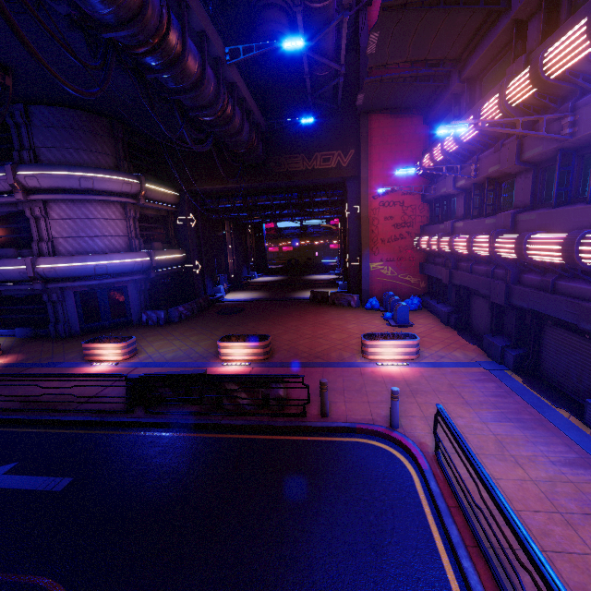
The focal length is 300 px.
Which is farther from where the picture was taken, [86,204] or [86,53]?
[86,204]

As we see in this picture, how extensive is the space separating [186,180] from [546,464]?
24.7 meters

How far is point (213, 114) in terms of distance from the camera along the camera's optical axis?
1320 centimetres

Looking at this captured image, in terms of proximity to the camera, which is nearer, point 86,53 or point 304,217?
point 86,53

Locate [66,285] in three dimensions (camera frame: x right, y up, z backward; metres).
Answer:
(-12.64, 0.54, -16.34)

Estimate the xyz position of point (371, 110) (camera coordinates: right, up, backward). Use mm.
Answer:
(4753, 11552, -18438)

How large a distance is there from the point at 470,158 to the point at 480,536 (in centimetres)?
1467

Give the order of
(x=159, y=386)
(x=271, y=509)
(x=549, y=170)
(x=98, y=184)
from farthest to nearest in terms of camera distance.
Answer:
(x=98, y=184) → (x=549, y=170) → (x=159, y=386) → (x=271, y=509)

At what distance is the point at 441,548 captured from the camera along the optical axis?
15.9 ft

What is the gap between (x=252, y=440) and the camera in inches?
304

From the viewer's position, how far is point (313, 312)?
20188mm

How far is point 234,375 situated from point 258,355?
4.07 m

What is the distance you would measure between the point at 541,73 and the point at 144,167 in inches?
860

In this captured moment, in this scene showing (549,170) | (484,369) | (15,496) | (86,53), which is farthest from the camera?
(86,53)

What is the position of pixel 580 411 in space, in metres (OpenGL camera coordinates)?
(7.60, -3.09, -7.88)

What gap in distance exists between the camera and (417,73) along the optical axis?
1452 centimetres

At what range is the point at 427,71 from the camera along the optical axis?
47.4 ft

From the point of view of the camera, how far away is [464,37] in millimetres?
11859

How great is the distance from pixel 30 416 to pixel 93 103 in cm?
1594

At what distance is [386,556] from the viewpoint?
4770 millimetres

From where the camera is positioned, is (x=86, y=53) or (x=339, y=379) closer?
(x=339, y=379)

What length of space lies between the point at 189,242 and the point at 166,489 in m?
20.3

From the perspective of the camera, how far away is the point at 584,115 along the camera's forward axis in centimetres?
714
